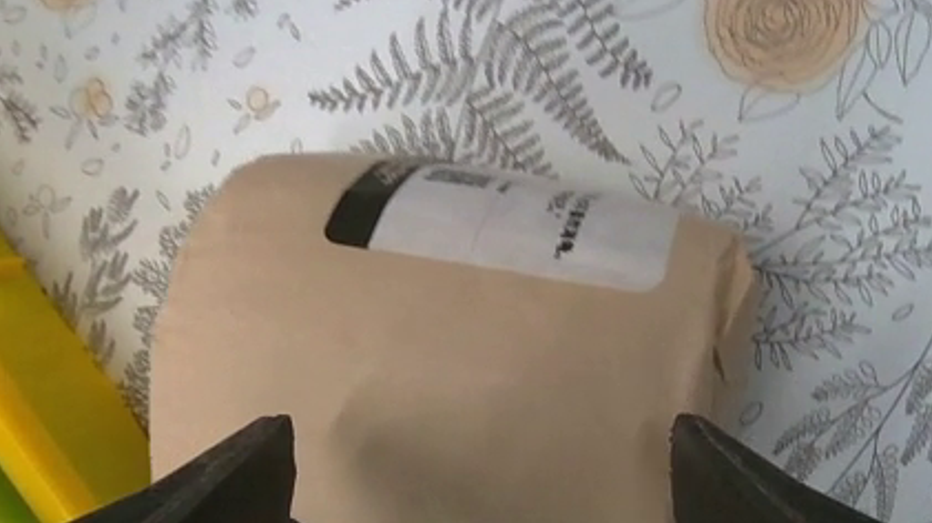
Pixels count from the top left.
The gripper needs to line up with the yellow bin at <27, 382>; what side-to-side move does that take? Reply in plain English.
5.6 in left.

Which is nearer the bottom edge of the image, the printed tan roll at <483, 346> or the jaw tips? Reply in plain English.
The jaw tips are nearer the bottom of the image than the printed tan roll at <483, 346>.

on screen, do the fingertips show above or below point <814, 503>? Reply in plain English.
The fingertips appear above point <814, 503> in the frame.

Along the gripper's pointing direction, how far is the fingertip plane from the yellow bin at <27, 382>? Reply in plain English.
3.0 in ahead.

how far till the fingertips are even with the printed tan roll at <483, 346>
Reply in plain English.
0.7 in ahead.

